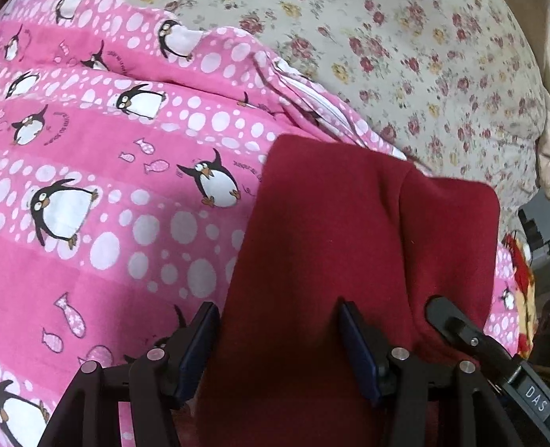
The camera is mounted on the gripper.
estimated 3D distance, the surface at x=220, y=276 to the surface at x=135, y=223:
6.3 cm.
the surface at x=303, y=266 to the surface at x=449, y=147 straight line:
37.9 cm.
the surface at x=220, y=276 camera depth:
14.4 cm.
distant one of the surface at x=420, y=144, the surface at x=255, y=150:
The surface at x=420, y=144.
line length the surface at x=255, y=150 to the surface at x=420, y=144:
25.4 cm.
depth of the surface at x=303, y=266:
12.9 cm.
depth reading for the surface at x=135, y=223:
13.2 cm.
